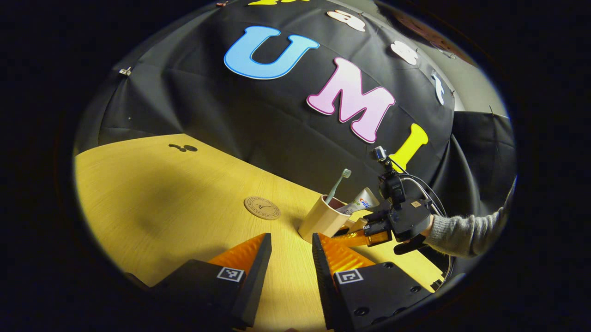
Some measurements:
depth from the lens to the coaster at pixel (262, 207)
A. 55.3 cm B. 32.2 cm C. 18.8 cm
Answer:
B
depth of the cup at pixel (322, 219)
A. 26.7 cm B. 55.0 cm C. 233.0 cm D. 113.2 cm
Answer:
A
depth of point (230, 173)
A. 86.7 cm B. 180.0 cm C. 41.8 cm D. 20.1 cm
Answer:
C
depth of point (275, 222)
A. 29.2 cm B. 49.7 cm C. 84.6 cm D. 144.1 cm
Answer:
A
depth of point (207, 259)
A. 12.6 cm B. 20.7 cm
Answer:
A
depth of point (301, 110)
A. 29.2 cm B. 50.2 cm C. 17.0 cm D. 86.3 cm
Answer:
B
